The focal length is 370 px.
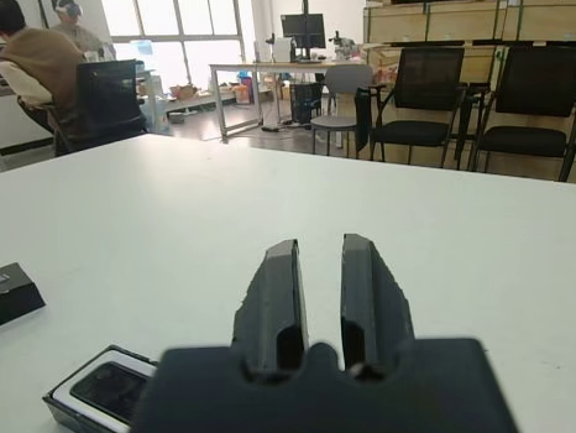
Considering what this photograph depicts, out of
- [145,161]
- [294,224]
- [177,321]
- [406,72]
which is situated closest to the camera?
[177,321]

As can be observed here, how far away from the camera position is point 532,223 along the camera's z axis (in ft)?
1.357

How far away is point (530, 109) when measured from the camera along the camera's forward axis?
2.166m

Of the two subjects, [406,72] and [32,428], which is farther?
[406,72]

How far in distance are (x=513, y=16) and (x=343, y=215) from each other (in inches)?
100.16

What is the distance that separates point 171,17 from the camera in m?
4.662

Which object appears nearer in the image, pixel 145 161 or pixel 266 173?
pixel 266 173

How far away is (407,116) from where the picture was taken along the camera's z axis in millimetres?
2583

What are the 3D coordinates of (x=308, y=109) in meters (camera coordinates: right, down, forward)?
(0.240, -1.189, 4.292)

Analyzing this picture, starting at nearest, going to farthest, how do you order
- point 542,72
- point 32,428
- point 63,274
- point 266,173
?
point 32,428 → point 63,274 → point 266,173 → point 542,72

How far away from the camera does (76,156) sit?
850 millimetres

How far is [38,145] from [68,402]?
14.789 ft

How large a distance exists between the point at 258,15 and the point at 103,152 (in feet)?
15.936

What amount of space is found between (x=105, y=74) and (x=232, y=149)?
1927 millimetres

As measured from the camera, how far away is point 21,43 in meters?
2.167

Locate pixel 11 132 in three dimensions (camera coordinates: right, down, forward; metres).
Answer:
(-2.556, -0.757, 3.801)

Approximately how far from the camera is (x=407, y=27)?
9.543ft

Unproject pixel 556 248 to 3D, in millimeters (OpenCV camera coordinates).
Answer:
(284, 32, 358)

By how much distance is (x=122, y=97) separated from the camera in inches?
98.91

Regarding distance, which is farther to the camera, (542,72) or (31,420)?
(542,72)

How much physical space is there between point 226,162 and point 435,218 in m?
0.431

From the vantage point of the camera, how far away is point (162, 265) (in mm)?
392

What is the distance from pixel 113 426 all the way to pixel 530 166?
8.635ft
